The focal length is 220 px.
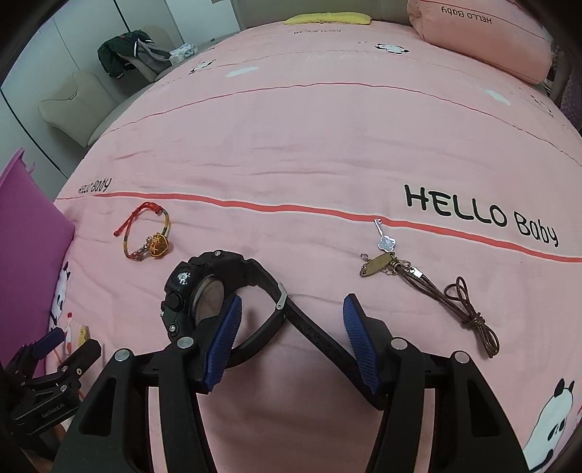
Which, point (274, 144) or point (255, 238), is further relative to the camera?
point (274, 144)

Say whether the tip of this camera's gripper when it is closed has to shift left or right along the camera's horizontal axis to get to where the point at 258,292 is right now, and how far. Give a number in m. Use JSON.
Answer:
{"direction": "left", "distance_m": 0.023}

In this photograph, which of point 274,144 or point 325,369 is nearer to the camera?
point 325,369

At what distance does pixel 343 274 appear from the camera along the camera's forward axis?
0.136 metres

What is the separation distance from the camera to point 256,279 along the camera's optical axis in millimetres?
136

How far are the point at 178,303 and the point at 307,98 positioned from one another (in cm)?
28.3

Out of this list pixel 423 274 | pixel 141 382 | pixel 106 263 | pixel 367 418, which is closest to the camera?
pixel 141 382

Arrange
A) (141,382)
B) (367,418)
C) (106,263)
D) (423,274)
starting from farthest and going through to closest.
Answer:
(106,263) > (423,274) > (367,418) > (141,382)

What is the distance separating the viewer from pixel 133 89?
0.982m

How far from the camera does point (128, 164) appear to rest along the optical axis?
267 millimetres

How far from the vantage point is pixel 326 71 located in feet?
0.977

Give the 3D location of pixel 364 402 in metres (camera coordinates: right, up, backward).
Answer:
(0.039, -0.084, -0.096)

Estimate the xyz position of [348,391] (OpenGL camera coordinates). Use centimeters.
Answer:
(3.0, -7.8, -10.1)

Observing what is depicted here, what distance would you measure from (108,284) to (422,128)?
368mm

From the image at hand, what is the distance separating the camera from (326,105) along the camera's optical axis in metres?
0.232

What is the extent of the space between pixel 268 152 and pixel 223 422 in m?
0.225

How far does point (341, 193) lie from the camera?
165 millimetres

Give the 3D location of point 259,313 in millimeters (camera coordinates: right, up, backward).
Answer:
(-20, -40, -134)

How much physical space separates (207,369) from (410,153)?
0.721 feet

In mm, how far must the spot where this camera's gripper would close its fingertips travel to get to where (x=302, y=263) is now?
31

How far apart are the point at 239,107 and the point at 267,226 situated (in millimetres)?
226

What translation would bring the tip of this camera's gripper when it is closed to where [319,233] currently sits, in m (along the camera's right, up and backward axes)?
(0.017, 0.046, -0.023)

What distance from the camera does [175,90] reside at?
42.8cm

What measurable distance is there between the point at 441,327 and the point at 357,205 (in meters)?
0.103

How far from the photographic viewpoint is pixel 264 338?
0.113 metres

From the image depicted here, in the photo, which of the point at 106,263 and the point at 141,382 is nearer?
the point at 141,382

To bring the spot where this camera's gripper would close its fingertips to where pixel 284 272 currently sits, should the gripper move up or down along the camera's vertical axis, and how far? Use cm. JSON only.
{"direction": "up", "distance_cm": 2.1}
